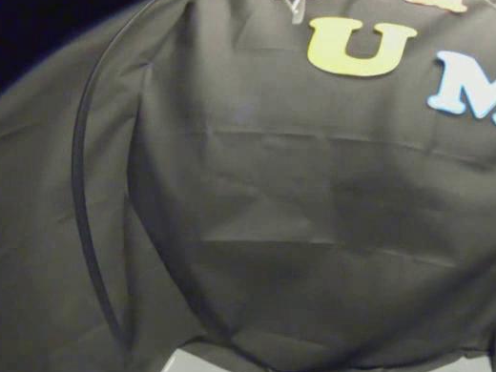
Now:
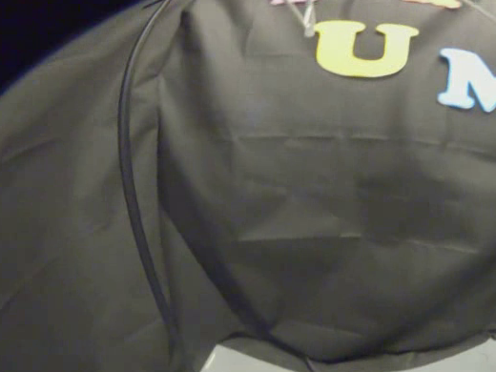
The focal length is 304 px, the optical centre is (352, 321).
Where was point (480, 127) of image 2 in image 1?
[469, 134]
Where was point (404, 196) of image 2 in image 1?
[382, 202]
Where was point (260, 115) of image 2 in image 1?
[240, 110]
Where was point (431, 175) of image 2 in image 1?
[412, 181]
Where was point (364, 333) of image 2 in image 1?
[329, 345]
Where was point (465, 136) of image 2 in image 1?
[451, 143]
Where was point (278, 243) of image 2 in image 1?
[244, 245]
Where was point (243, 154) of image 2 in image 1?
[218, 149]
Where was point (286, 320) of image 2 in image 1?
[249, 328]
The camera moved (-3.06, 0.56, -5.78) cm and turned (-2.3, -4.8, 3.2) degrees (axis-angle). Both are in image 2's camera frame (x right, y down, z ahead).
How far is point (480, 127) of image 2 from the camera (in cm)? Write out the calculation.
Same point in image 1: (469, 134)
Lens distortion: too large to triangulate
Estimated depth ≈ 69.3 cm
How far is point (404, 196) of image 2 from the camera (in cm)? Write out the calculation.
Same point in image 1: (382, 202)
Lens distortion: too large to triangulate
Estimated depth ≈ 82.3 cm
